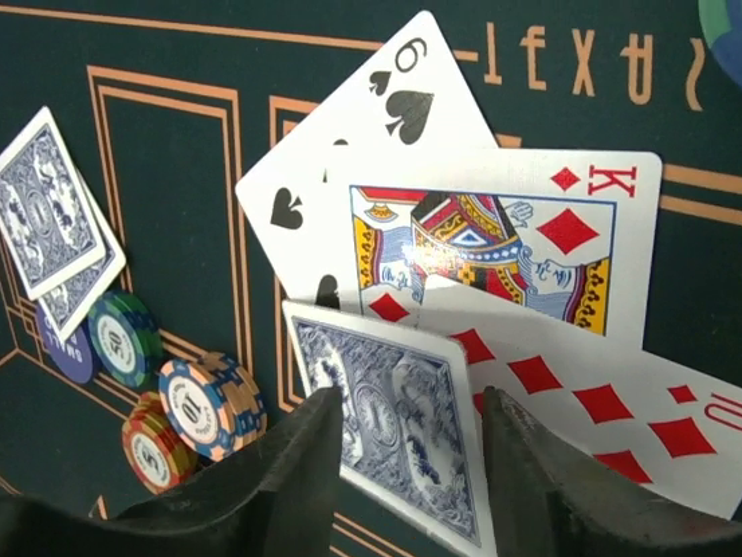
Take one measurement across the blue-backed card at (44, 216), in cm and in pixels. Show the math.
Physical size: about 6.4 cm
Edges: (13, 141), (70, 277)
Size in the image = sqrt((70 - 13)^2 + (277 - 141)^2) = 147 px
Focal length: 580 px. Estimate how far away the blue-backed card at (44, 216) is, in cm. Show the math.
Depth = focal length * physical size / size in the image = 580 * 6.4 / 147 = 25.3 cm
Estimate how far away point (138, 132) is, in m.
0.204
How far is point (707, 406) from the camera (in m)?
0.127
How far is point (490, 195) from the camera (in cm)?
13.8
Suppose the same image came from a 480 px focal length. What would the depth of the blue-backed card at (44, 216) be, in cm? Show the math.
Depth = focal length * physical size / size in the image = 480 * 6.4 / 147 = 20.9 cm
